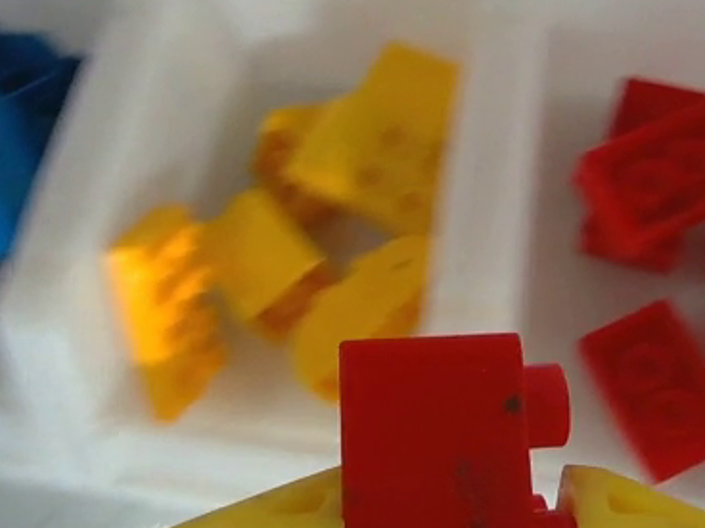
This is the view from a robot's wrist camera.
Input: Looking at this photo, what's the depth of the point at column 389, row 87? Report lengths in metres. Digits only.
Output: 0.265
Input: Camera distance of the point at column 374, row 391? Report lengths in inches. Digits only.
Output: 3.1
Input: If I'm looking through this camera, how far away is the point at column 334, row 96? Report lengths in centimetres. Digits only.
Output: 31.0
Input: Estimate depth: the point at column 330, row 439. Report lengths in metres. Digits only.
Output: 0.251
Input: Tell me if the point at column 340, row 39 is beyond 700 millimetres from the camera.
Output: no
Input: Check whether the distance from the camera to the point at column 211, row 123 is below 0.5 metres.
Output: yes
